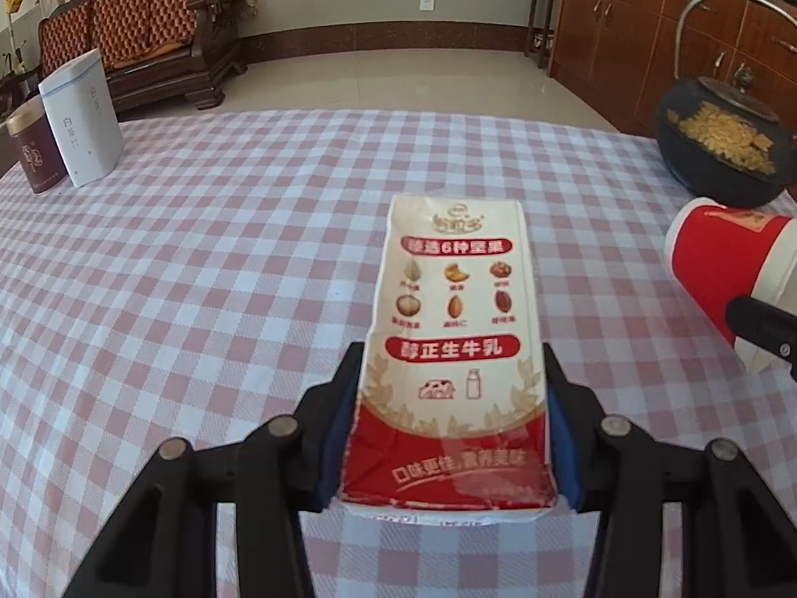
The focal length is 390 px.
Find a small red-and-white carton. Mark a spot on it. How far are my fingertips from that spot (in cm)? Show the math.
Where the fingertips would meet: pixel (446, 355), depth ≈ 13.1 cm
Small red-and-white carton: pixel (449, 440), depth ≈ 8.4 cm
Ahead = object depth - fingertip depth = 8.4 - 13.1 = -4.7 cm
Right of the fingertips ≈ 0.1 cm
Down from the fingertips ≈ 0.9 cm
Total distance = √(ahead² + right² + down²) = √((-4.7)² + 0.1² + 0.9²) = 4.8 cm
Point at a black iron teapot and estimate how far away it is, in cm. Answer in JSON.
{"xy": [722, 141], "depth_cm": 23.5}
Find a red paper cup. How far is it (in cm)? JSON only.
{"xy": [722, 252], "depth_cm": 14.7}
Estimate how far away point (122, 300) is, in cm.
17.6
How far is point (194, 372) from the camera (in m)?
0.154
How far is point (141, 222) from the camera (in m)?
0.230
